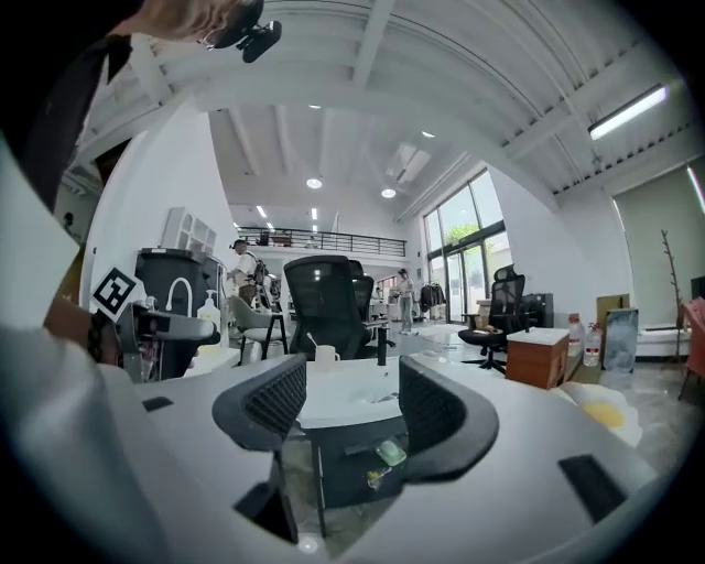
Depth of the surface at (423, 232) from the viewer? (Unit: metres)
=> Around 6.26 m.
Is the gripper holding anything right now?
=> No, the jaws are open with nothing gripped between them.
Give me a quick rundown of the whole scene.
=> It's a bright, high-ceilinged white workspace with office chairs, tall windows on the right and a railed upper level at the back. A white table with a light-coloured mug on it sits just beyond the gripper, and a couple of people are standing further back. On the right there's a reddish-brown box with a white top, with clear plastic bottles near it.
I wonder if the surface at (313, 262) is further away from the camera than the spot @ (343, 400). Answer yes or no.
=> Yes
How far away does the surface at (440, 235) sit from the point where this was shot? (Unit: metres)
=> About 5.52 m from the camera.
